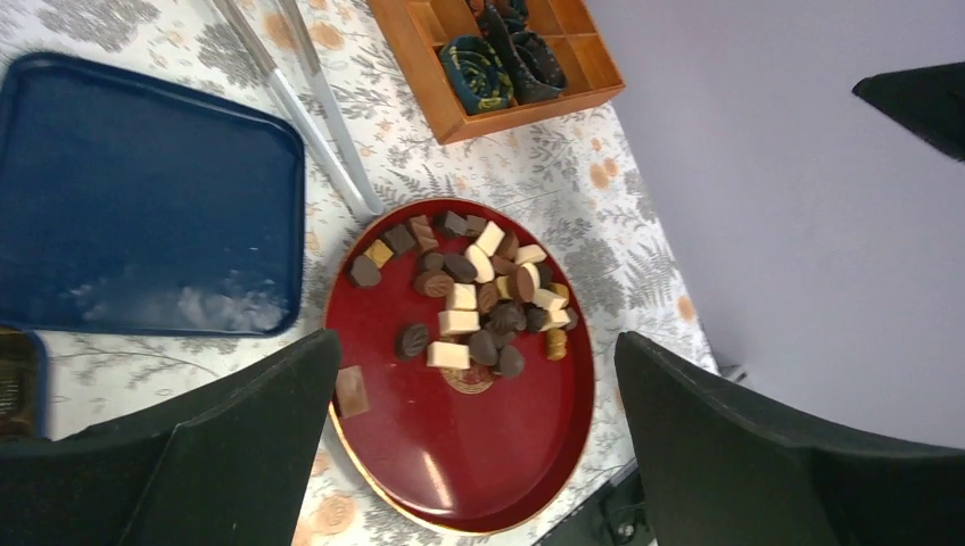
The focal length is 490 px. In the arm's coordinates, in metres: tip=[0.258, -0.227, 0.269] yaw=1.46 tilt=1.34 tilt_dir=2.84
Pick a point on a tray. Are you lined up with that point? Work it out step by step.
Tray: pixel (151, 173)
Where the gripper would land if it went straight down: (255, 419)
Offset right in the image ≈ -0.098 m
Offset up in the image ≈ 0.161 m
Image right, in the arm's axes = (cos(yaw), sin(yaw)) = (cos(1.46), sin(1.46)) = (0.111, 0.994)
Image up, in the arm's axes = (-sin(yaw), cos(yaw)) = (-0.994, 0.111)
Move = offset right · image right + offset up · image up = -0.098 · (0.111, 0.994) + 0.161 · (-0.994, 0.111) = (-0.171, -0.080) m
New position = tip + move = (0.258, -0.227) + (-0.171, -0.080) = (0.087, -0.307) m
Length of the move = √((-0.171)² + (-0.080)²) = 0.189 m
Lined up (within 0.02 m)? 0.189 ≥ 0.02, so no
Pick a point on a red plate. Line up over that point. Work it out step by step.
Red plate: pixel (467, 438)
Where the gripper would land if it went straight down: (255, 419)
Offset right in the image ≈ 0.180 m
Offset up in the image ≈ -0.004 m
Image right, in the arm's axes = (cos(yaw), sin(yaw)) = (cos(1.46), sin(1.46)) = (0.111, 0.994)
Image up, in the arm's axes = (-sin(yaw), cos(yaw)) = (-0.994, 0.111)
Move = offset right · image right + offset up · image up = 0.180 · (0.111, 0.994) + (-0.004) · (-0.994, 0.111) = (0.024, 0.178) m
New position = tip + move = (0.258, -0.227) + (0.024, 0.178) = (0.282, -0.049) m
Length of the move = √(0.024² + 0.178²) = 0.180 m
Lined up before moving (within 0.02 m)? 0.180 ≥ 0.02, so no
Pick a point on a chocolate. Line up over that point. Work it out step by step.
Chocolate: pixel (363, 273)
Where the gripper would land if it went straight down: (255, 419)
Offset right in the image ≈ 0.060 m
Offset up in the image ≈ 0.119 m
Image right, in the arm's axes = (cos(yaw), sin(yaw)) = (cos(1.46), sin(1.46)) = (0.111, 0.994)
Image up, in the arm's axes = (-sin(yaw), cos(yaw)) = (-0.994, 0.111)
Move = offset right · image right + offset up · image up = 0.060 · (0.111, 0.994) + 0.119 · (-0.994, 0.111) = (-0.112, 0.073) m
New position = tip + move = (0.258, -0.227) + (-0.112, 0.073) = (0.146, -0.154) m
Length of the move = √((-0.112)² + 0.073²) = 0.134 m
Lined up before moving (within 0.02 m)? 0.134 ≥ 0.02, so no
